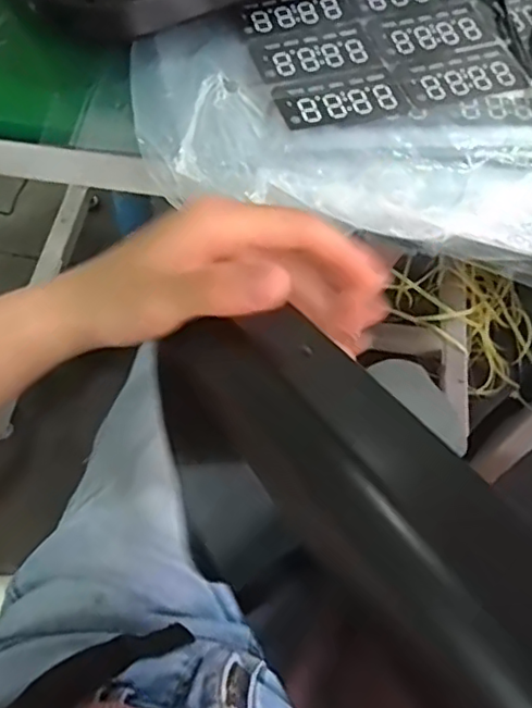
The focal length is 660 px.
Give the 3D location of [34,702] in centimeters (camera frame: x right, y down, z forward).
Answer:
(-12.0, 17.9, 36.2)

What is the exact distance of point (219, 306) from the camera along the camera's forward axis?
9.76 inches

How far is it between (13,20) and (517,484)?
123.4 cm

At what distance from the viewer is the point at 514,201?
41.6 cm

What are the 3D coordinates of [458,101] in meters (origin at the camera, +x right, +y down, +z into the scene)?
(0.137, -0.180, 0.450)

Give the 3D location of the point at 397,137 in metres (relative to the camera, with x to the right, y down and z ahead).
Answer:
(0.089, -0.147, 0.432)

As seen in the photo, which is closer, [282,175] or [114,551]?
[282,175]

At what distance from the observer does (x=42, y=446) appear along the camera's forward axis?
44.47 inches

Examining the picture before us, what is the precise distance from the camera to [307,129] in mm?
429

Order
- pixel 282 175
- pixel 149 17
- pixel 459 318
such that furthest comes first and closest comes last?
pixel 459 318 > pixel 149 17 > pixel 282 175

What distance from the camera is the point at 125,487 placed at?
19.25 inches

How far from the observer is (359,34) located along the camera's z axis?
47.8 cm

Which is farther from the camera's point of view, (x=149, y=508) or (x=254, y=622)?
(x=149, y=508)

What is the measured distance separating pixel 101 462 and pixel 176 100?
29.1 cm

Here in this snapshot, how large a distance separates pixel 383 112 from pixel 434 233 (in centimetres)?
10.0

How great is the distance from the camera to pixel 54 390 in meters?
1.140

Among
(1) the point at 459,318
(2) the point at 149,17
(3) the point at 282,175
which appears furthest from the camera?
(1) the point at 459,318

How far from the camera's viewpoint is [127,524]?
0.481 meters

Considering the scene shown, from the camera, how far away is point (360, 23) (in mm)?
483

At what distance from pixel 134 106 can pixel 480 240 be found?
0.253m

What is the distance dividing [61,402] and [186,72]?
2.620 feet

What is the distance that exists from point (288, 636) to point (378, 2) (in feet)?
1.499

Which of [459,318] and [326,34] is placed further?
[459,318]
